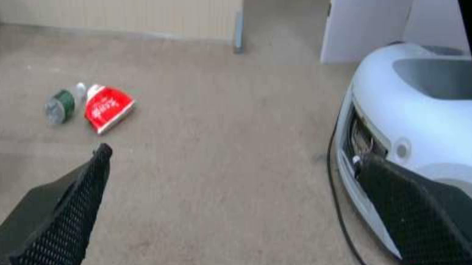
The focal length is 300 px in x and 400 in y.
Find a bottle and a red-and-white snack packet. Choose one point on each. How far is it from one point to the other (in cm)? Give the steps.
Bottle: at (65, 102), depth ≈ 86.3 cm
Red-and-white snack packet: at (108, 105), depth ≈ 88.7 cm
Offset across the image ≈ 11.6 cm
Depth offset = 88.7 - 86.3 = 2.4 cm
Distance = sqrt(offset across the image^2 + depth offset^2) = sqrt(11.6^2 + 2.4^2) = 11.8 cm
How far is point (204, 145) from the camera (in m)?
0.839
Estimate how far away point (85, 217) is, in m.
0.098
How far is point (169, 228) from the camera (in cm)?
61.7
